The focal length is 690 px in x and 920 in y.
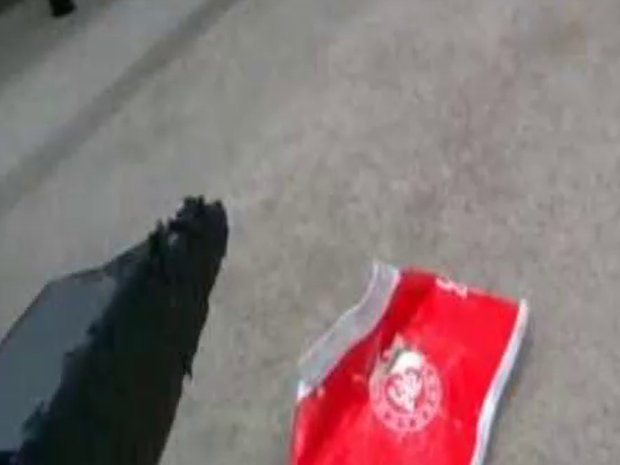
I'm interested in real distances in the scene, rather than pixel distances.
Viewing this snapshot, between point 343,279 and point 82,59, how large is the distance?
46.3 cm

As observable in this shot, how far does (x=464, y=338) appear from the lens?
384 mm

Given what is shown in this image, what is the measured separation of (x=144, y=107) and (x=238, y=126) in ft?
0.39

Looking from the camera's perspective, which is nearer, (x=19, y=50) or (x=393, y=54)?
(x=393, y=54)

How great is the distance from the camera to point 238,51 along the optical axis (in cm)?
74.2

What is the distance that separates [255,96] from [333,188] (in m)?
0.16

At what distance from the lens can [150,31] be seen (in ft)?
2.70

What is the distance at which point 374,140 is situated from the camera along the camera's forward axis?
578 mm

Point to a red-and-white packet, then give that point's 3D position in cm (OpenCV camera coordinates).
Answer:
(400, 434), at (4.7, 7.8, 35.1)

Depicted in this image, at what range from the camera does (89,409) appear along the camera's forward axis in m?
0.09

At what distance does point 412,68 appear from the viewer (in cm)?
63.8

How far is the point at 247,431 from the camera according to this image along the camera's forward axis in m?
0.42

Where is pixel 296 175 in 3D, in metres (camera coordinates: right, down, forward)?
(-0.008, -0.035, 0.577)

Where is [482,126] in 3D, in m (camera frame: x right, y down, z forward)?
(0.143, -0.066, 0.553)

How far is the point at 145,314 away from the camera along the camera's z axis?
0.10 meters

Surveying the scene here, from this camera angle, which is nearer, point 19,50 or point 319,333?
point 319,333

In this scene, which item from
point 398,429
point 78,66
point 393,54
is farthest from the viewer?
point 78,66

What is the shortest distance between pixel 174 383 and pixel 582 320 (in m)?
0.35
